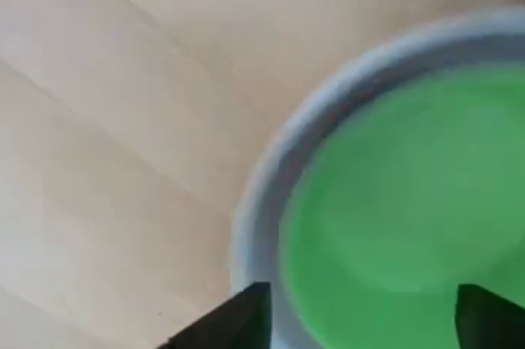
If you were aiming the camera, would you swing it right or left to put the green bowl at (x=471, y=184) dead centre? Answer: right
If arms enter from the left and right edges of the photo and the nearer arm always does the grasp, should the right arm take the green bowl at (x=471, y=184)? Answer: yes
